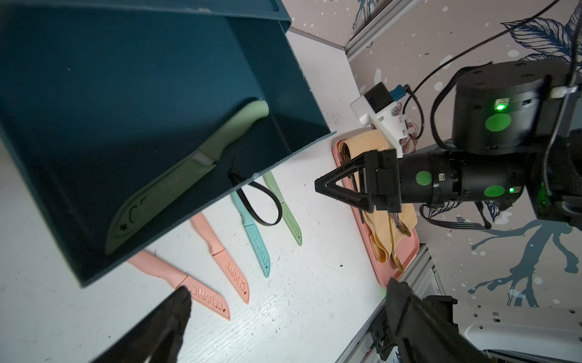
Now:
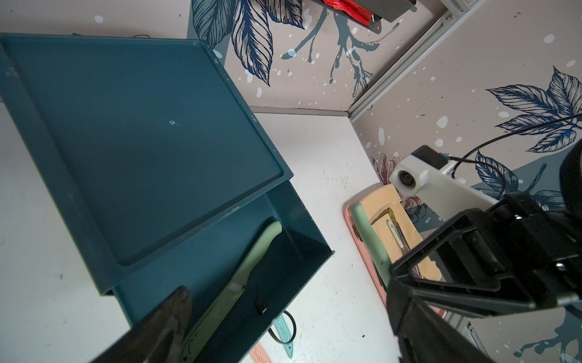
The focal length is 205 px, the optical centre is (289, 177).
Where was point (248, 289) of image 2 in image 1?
[220, 165]
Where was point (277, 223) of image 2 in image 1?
[264, 104]
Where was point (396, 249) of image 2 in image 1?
hidden
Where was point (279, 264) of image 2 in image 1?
[263, 151]
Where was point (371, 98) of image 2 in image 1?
[373, 32]
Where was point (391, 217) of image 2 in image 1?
hidden
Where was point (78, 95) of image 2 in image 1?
out of view
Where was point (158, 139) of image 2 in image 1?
out of view
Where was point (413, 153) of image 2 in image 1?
moved
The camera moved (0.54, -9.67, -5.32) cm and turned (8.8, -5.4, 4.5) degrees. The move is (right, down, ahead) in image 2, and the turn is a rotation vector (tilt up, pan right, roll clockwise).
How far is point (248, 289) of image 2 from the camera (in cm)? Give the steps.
In image 1: (220, 165)
Lens distortion: small, but non-square pixels can throw off triangulation
Estimated depth ~ 23.3 cm
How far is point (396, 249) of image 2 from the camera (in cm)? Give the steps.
In image 1: hidden, so can't triangulate
Estimated depth ~ 62.7 cm
